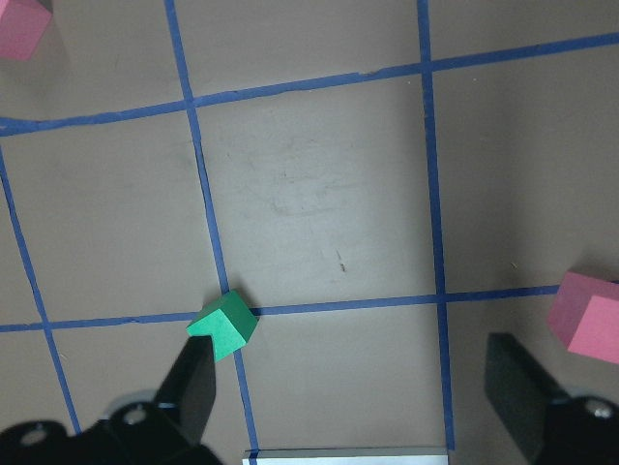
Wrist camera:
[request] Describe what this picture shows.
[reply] A robot gripper's black fingers are seen above a grey surface marked with a grid of blue lines, with a few green and pink blocks on it.
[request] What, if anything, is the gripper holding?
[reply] Nothing
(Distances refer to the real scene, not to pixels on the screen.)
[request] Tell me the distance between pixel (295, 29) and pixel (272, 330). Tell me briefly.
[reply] It comes to 12.7 inches.
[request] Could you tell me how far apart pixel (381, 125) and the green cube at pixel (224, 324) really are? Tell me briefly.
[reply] Best guess: 10.1 inches.
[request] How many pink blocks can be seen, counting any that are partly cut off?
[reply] Two
